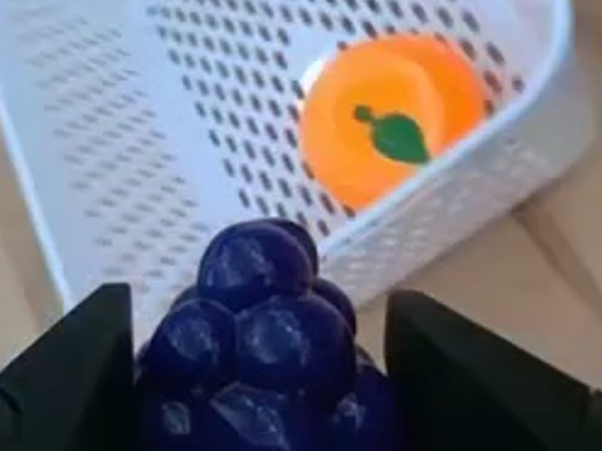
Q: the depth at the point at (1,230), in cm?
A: around 35.8 cm
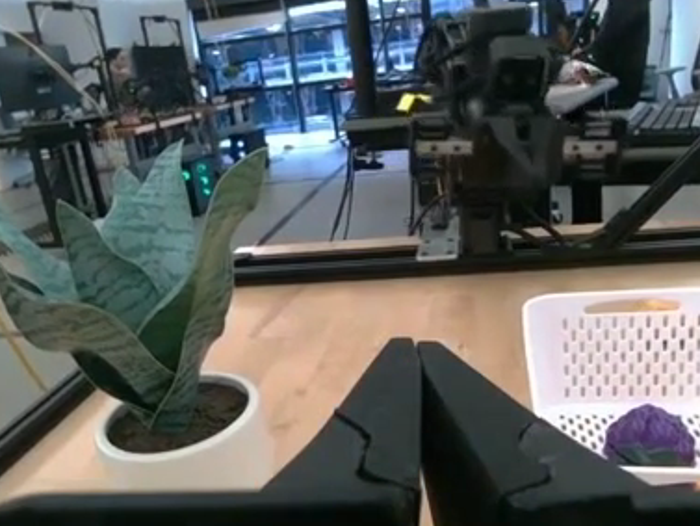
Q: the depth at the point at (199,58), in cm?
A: around 469.7 cm
